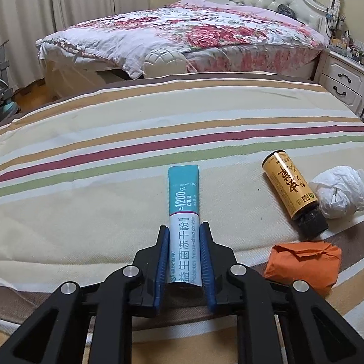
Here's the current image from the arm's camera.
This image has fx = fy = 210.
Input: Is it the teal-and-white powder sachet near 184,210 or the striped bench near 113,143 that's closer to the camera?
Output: the teal-and-white powder sachet
